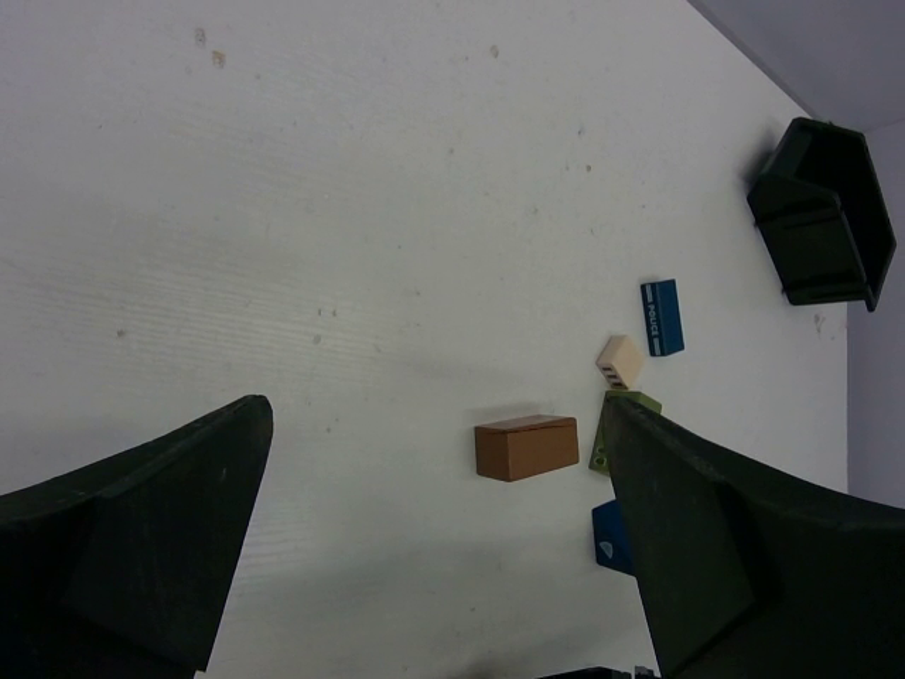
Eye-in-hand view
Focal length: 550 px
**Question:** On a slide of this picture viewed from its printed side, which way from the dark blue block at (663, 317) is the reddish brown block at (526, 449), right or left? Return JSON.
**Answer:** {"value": "left"}

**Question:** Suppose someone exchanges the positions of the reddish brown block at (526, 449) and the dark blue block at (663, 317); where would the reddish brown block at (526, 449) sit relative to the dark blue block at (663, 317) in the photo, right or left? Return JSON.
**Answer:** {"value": "right"}

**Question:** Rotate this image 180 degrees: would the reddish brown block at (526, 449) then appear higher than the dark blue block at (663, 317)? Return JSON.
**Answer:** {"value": "yes"}

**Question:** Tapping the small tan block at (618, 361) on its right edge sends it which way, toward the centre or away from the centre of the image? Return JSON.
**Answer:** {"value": "toward the centre"}

